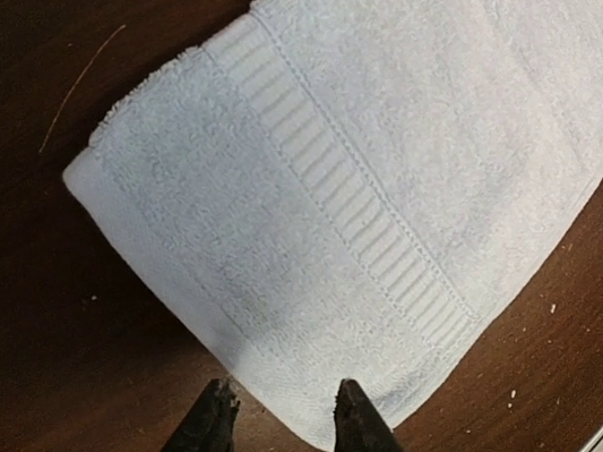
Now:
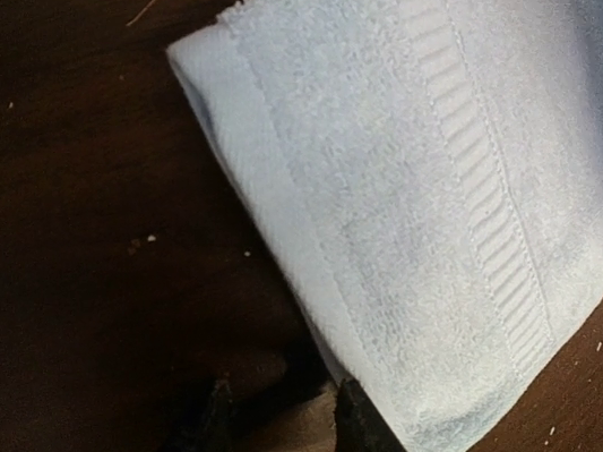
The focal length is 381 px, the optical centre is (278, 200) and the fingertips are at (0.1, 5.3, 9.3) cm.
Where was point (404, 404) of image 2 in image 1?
[317, 393]
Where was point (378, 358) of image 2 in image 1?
[279, 361]
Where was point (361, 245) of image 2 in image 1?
[237, 279]
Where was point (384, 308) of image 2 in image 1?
[270, 323]
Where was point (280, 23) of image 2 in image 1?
[132, 130]
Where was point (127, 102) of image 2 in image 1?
[54, 209]
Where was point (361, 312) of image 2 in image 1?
[251, 329]
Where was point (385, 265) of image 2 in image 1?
[261, 290]
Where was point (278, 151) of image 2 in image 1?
[148, 230]
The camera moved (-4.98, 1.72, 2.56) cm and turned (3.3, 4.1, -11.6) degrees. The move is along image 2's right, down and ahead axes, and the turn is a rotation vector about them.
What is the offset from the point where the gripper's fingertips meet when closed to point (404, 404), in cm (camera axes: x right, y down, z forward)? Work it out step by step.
Same point in image 1: (317, 393)
Lens distortion: too large to triangulate
Depth ≈ 10.1 cm
Right of the camera ≈ 3.9 cm
Down from the camera ≈ 6.2 cm
From the fingertips = (right, down, depth) − fingertips = (3.9, 6.2, 10.1) − (0.1, 5.3, 9.3) = (3.8, 0.9, 0.8) cm
Is that point where the fingertips would close? maybe
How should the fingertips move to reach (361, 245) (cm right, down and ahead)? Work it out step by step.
Same point in image 1: (237, 279)
Lens distortion: small
Without the rotation = (237, 279) rotated by (-3.3, -4.1, 11.6) degrees = (191, 290)
Parallax in x = 191 − 361 = -170 px
Pixels from centre = 191 − 278 = -87 px
Depth = (focal length × move right − pixels from centre × move ahead) / parallax = (381 × (-4.98) − (-87) × 2.56) / (-170) = (-1897.38 − (-222.72)) / (-170) = -1674.66 / (-170) = 9.9 cm
Right of the camera = (x − centre x) × depth / focal length = (361 − 278) × 9.9 / 381 = 2.2 cm
Down from the camera = (y − centre y) × depth / focal length = (245 − 200) × 9.9 / 381 = 1.2 cm
From the fingertips = (right, down, depth) − fingertips = (2.2, 1.2, 9.9) − (0.1, 5.3, 9.3) = (2.1, -4.1, 0.6) cm
Is that point where the fingertips would close? no
